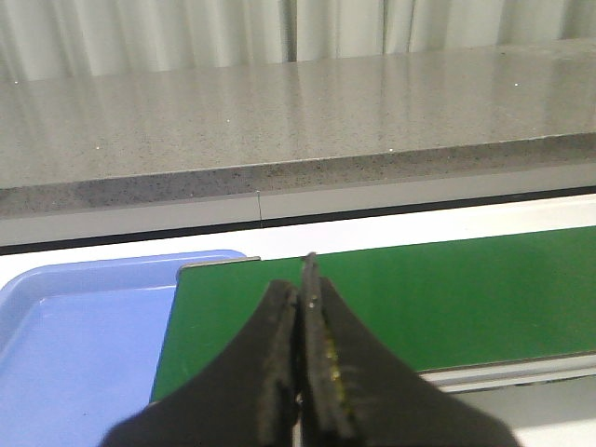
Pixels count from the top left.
(1) Is the spot at (284, 246) farther from the camera than the spot at (310, 33)? Reply YES or NO.
Solution: NO
(2) Is the spot at (418, 197) farther from the camera than the spot at (82, 308)? Reply YES or NO.
Solution: YES
(3) Is the spot at (466, 349) farther from the camera than the spot at (498, 245)? Reply YES or NO.
Solution: NO
(4) How far into the scene is the spot at (441, 265), counting from the camera in m? Tell me briefly.
Solution: The depth of the spot at (441, 265) is 0.407 m.
(5) dist the spot at (418, 197) to the spot at (310, 33) in m? Tell me briefly.
Solution: The distance separating the spot at (418, 197) and the spot at (310, 33) is roughly 0.636 m.
